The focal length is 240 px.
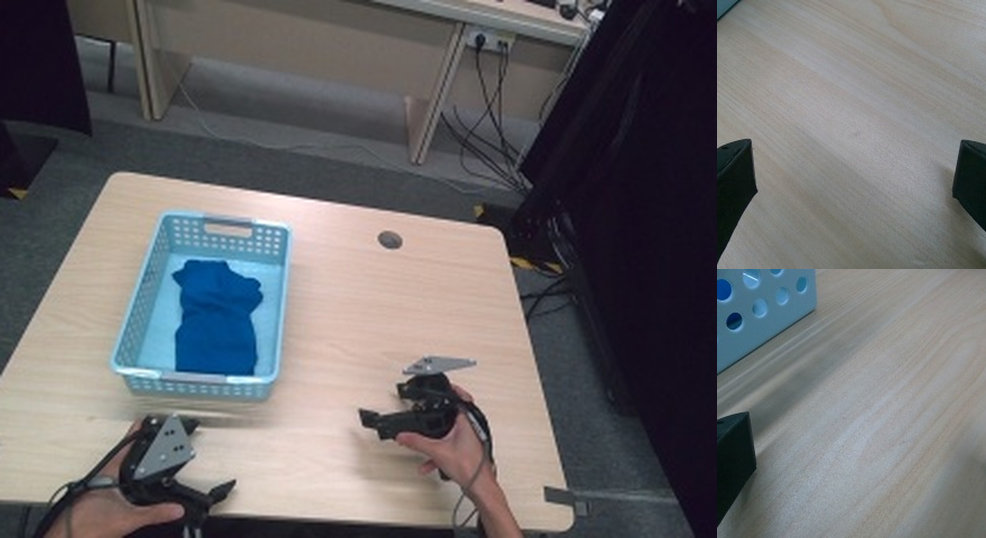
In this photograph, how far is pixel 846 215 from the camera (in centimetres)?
11.2

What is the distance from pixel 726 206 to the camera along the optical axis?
71mm

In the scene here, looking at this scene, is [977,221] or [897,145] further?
[897,145]

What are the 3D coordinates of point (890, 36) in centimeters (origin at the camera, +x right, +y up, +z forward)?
(2.3, 6.0, 15.1)

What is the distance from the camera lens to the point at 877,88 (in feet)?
0.449

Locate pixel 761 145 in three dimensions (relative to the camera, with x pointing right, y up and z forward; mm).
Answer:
(-50, -6, 132)

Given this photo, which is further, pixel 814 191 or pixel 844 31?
pixel 844 31

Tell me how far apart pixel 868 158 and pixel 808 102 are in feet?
0.159

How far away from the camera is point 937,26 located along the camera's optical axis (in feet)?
0.489

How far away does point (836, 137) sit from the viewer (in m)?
0.128

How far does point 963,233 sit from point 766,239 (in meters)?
0.086

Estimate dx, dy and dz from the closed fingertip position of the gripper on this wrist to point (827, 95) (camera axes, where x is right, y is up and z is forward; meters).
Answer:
(-0.013, 0.029, 0.027)

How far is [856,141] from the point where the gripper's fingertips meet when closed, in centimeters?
1.4

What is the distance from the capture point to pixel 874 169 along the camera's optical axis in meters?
0.119

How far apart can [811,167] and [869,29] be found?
3.73 inches

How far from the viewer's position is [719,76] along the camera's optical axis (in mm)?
156

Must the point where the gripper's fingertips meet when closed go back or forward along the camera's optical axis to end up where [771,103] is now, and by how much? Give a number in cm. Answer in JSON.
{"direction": "forward", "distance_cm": 2.9}

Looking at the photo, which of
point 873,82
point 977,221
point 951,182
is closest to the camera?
point 977,221

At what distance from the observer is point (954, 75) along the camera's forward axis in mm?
134

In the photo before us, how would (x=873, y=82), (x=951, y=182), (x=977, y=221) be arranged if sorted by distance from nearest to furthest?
1. (x=977, y=221)
2. (x=951, y=182)
3. (x=873, y=82)

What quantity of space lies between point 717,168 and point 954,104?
11.2 cm

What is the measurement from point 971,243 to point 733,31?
0.195 meters

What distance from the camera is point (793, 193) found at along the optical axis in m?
0.119

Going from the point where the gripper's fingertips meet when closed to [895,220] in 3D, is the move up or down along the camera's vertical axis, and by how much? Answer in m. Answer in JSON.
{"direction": "down", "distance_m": 0.031}

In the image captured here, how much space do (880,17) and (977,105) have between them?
3.23 inches

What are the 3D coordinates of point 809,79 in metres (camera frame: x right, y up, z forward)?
(-0.026, 0.034, 0.146)

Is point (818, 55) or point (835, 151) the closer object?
point (835, 151)
